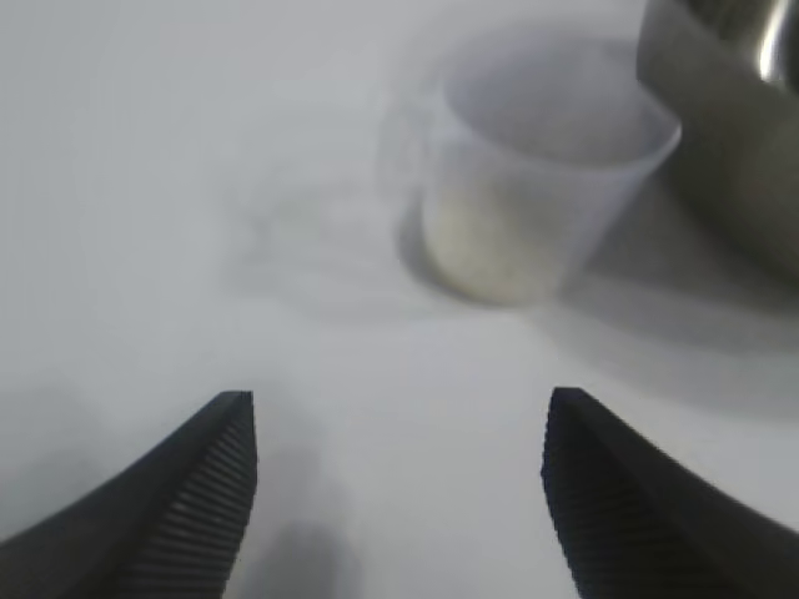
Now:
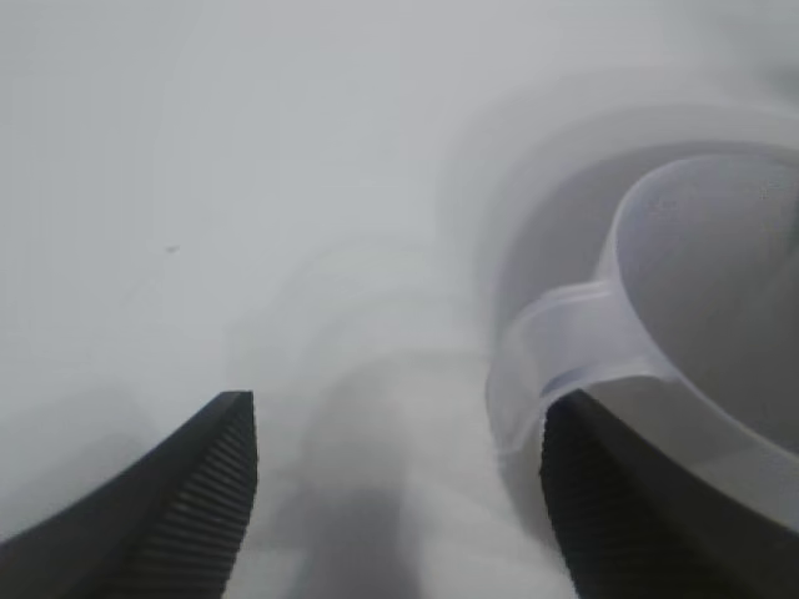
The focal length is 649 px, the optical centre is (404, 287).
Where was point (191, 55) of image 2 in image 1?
out of view
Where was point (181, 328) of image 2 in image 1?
[199, 167]
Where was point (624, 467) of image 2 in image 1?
on the gripper
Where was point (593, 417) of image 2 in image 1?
on the gripper
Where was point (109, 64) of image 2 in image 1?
out of view
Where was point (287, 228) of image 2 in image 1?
[271, 104]
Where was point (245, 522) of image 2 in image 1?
on the gripper
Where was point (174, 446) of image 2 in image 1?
on the gripper
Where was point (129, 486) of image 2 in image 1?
on the gripper
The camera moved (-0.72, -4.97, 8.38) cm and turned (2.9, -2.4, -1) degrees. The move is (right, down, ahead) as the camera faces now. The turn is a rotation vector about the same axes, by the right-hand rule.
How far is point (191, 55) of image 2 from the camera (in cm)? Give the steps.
Match in image 1: out of view, so can't triangulate
Depth by eye ≈ 28.3 cm
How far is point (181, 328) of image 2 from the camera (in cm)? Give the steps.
Match in image 1: (199, 167)
Lens distortion: small
With the camera's turn undone = (199, 167) rotated by (-2.9, 2.4, 1) degrees = (232, 199)
Parallax in y = 199 − 328 = -129 px
Pixels from centre = 199 − 287 = -88 px
Depth = (focal length × move down − pixels from centre × move ahead) ÷ parallax = (649 × (-4.97) − (-88) × 8.38) ÷ (-129) = (-3225.53 − (-737.44)) ÷ (-129) = -2488.09 ÷ (-129) = 19.3 cm
